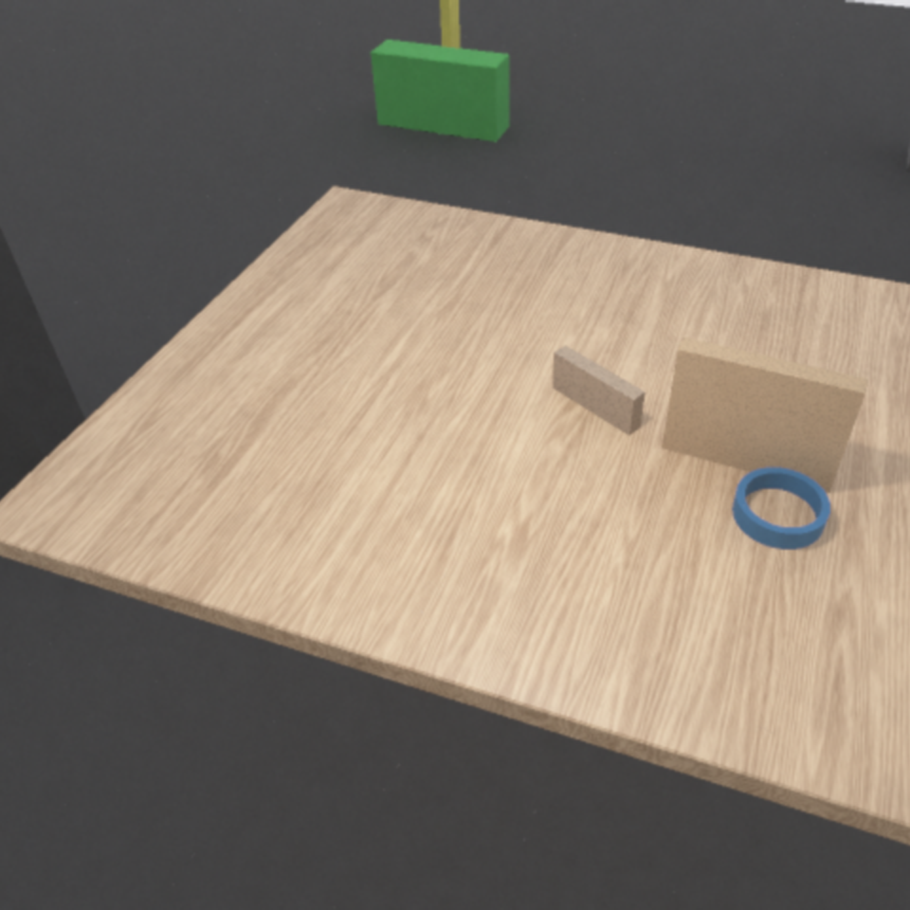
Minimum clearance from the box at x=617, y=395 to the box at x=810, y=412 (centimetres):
3.1
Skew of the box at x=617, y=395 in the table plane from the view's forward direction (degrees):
39
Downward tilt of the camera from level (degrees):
43
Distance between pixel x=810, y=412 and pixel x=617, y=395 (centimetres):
20.7
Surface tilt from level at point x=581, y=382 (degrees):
89
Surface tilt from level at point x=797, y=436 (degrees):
90
